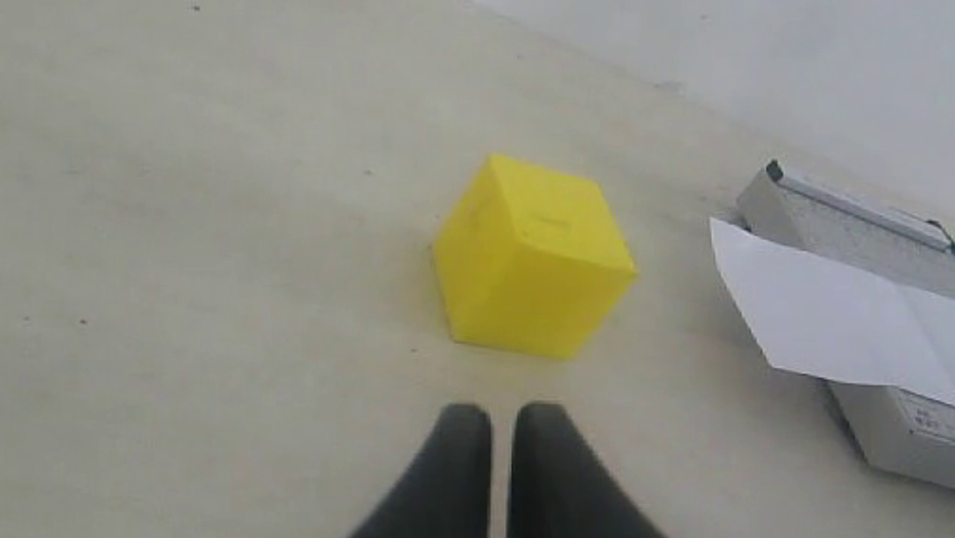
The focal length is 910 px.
If this photo were rotated a quarter turn anticlockwise, which part would the paper near (x=833, y=319) end up in, bottom or top? Top
After the wrist spins the camera 360 degrees about its viewing axis, where does the paper near (x=833, y=319) appear, right or left? Right
